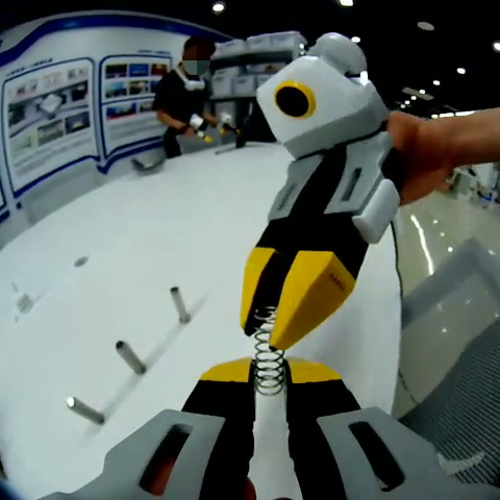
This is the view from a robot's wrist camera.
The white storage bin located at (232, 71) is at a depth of 228.6 centimeters.
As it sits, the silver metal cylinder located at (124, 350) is 5.5 centimeters tall.
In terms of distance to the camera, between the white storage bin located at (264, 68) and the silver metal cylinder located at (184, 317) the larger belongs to the white storage bin.
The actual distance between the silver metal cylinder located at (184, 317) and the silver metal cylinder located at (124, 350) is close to 10.1 centimeters.
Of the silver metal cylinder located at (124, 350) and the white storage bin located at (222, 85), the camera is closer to the silver metal cylinder.
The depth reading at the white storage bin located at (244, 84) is 199.3 centimeters.
